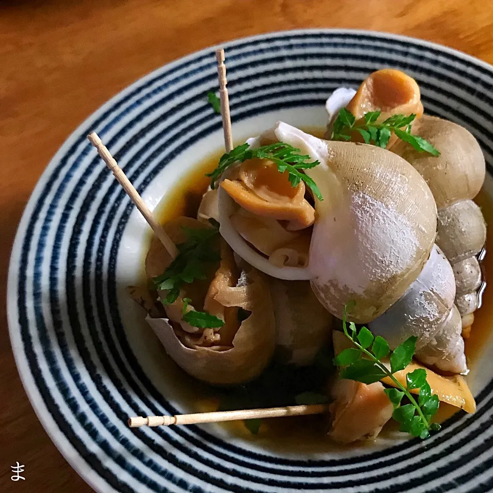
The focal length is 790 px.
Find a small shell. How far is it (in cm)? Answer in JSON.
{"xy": [221, 302], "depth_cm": 22.3}
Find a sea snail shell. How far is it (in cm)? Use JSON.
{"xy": [354, 225], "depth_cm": 20.4}
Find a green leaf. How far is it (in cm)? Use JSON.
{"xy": [276, 155], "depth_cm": 20.4}
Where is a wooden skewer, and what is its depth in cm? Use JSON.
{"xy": [228, 416], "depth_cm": 21.7}
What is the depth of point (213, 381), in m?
0.25
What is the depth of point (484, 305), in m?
0.27
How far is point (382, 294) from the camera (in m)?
0.21
